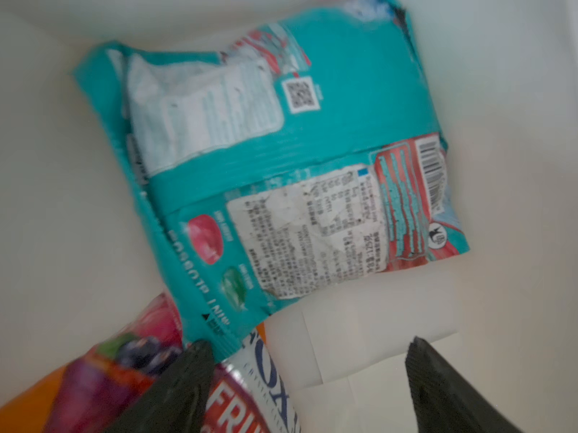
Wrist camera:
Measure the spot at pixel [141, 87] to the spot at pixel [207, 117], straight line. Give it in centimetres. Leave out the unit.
2.4
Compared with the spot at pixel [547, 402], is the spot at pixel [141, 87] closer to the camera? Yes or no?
Yes.
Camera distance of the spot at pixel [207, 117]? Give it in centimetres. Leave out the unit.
8.1
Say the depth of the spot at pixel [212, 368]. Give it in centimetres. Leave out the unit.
9.7
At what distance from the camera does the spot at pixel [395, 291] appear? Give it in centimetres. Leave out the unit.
13.9
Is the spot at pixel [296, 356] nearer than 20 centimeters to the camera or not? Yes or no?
Yes.
